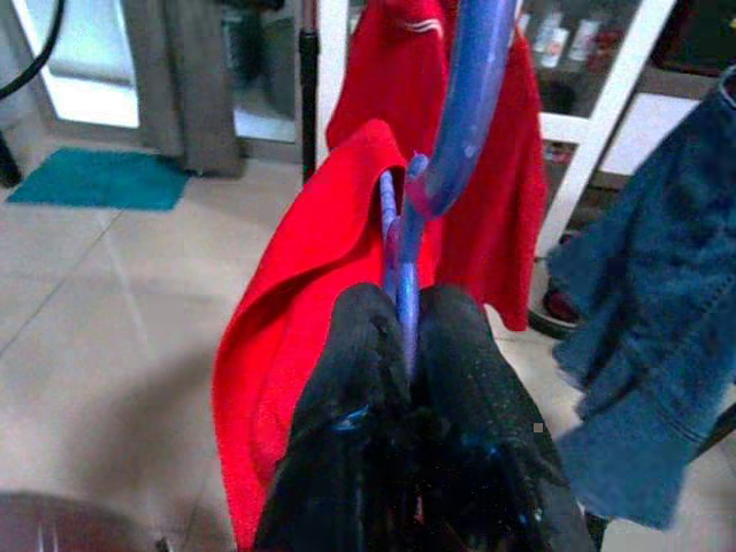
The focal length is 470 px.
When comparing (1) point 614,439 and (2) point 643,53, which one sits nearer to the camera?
(1) point 614,439

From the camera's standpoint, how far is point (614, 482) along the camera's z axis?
1.534ft

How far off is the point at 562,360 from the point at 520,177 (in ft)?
1.020

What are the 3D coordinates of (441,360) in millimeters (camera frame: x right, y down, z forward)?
(12, 14, 70)

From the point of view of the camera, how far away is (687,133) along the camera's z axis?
50.0 cm

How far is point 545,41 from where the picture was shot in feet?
3.233

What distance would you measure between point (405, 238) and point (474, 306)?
18 mm

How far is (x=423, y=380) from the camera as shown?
72 mm

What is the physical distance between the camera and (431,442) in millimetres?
62

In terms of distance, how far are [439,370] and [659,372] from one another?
0.464 meters

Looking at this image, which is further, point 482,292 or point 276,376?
point 482,292

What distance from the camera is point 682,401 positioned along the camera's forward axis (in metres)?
0.408

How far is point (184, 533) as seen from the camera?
79.1cm

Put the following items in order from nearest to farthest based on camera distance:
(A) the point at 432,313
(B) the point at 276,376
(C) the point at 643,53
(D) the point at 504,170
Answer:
(A) the point at 432,313 < (B) the point at 276,376 < (D) the point at 504,170 < (C) the point at 643,53

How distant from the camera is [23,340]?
1.041 meters

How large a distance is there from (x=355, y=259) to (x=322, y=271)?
0.48 inches

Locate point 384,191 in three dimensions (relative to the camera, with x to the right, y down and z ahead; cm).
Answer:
(0.8, -2.7, 15.3)

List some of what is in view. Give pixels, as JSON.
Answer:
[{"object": "blue hanger", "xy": [458, 128]}]
